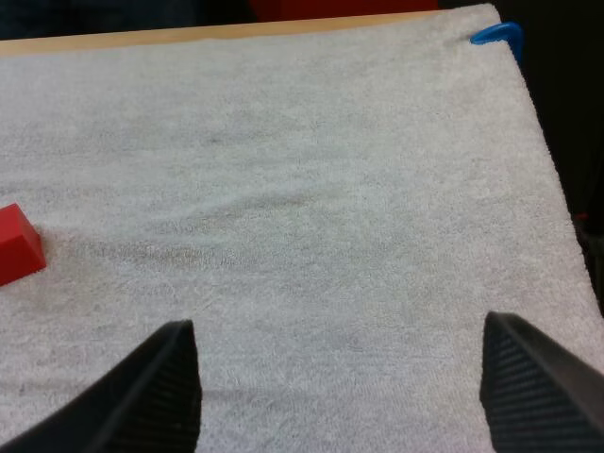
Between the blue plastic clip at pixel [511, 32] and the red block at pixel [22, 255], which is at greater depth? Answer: The blue plastic clip
